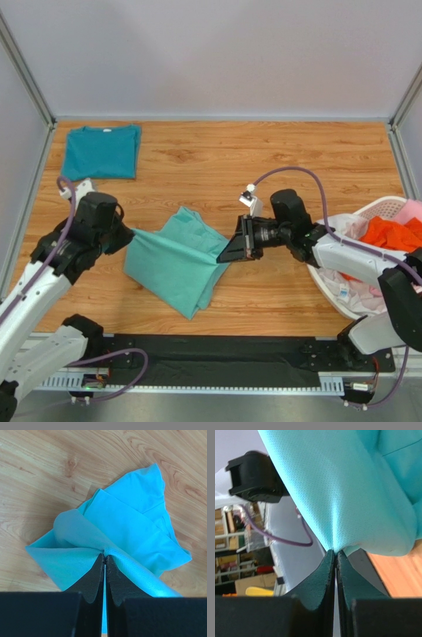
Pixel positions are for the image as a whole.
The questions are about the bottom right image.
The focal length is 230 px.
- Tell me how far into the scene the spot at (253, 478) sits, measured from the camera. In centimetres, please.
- Roughly 41.7cm from the viewpoint.
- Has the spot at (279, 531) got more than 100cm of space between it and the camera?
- No.
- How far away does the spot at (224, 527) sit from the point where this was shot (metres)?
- Close to 3.933m.
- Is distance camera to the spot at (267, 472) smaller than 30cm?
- No.
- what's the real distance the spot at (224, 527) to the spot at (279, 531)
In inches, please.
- 132.5in or so.
